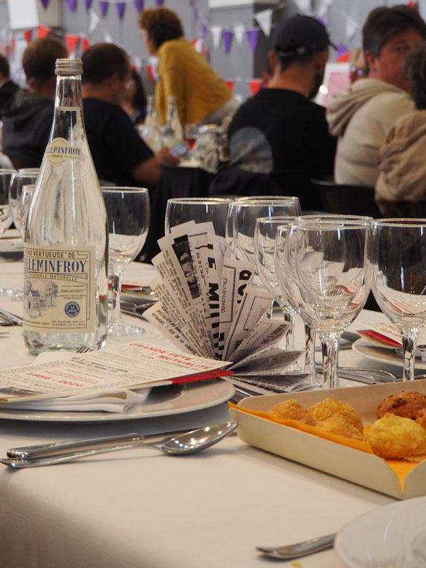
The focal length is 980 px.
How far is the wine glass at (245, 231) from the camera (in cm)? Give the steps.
Opposite edges: (228, 213), (300, 213)
True size ≈ 8.5 cm
Size in the image = 300 − 228 = 72 px
Depth = focal length × true size / size in the image = 980 × 8.5 / 72 = 115.7 cm
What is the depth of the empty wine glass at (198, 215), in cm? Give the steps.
Opposite edges: (165, 212), (227, 217)
True size ≈ 7.5 cm
Size in the image = √((227 − 165)² + (217 − 212)²) = 62 px
Depth = focal length × true size / size in the image = 980 × 7.5 / 62 = 118.5 cm
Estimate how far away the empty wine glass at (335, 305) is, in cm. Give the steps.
Opposite edges: (330, 215), (330, 388)
True size ≈ 15.9 cm
Size in the image = 388 − 215 = 173 px
Depth = focal length × true size / size in the image = 980 × 15.9 / 173 = 90.1 cm
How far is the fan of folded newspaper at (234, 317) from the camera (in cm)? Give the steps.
Opposite edges: (160, 239), (309, 387)
True size ≈ 23.3 cm
Size in the image = √((309 − 160)² + (387 − 239)²) = 210 px
Depth = focal length × true size / size in the image = 980 × 23.3 / 210 = 108.7 cm
